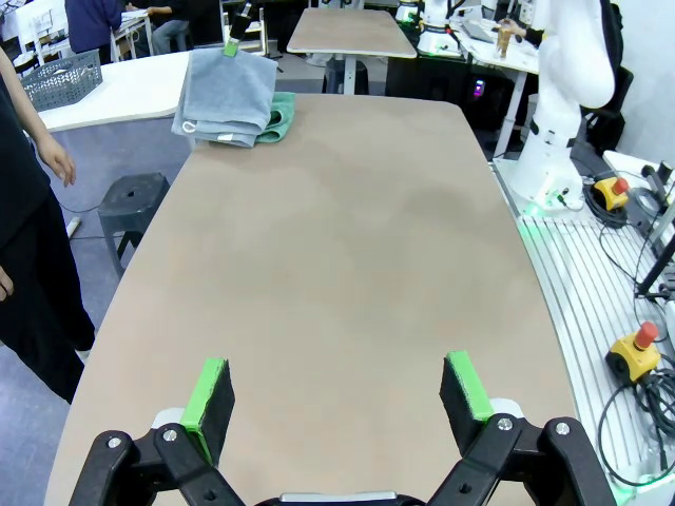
how far away is point (167, 156) from the camera in this shot
(in metres)
Around 2.31 m.
How far into the scene is point (488, 94), counting from the camera (metres)?
It's 1.95 m away.
Compute the depth of point (195, 127) in camera coordinates. (in metres)
Its depth is about 0.68 m.
